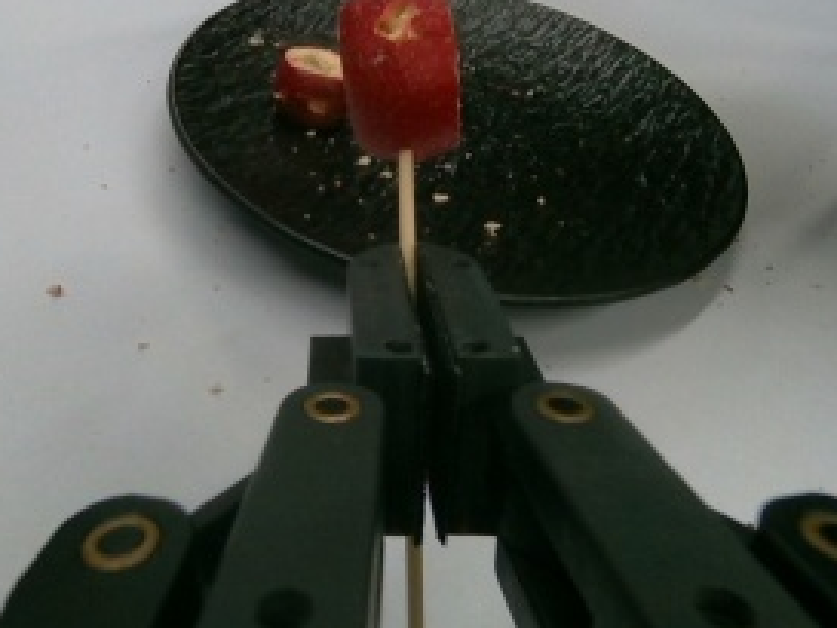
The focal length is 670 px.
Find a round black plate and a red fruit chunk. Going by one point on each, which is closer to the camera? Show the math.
Round black plate: at (587, 194), depth ~ 23.1 cm
Red fruit chunk: at (397, 19), depth ~ 8.6 cm
Compare the depths: 8.6 < 23.1
Answer: red fruit chunk
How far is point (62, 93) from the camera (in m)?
0.256
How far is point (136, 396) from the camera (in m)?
0.165
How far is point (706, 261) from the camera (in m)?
0.193
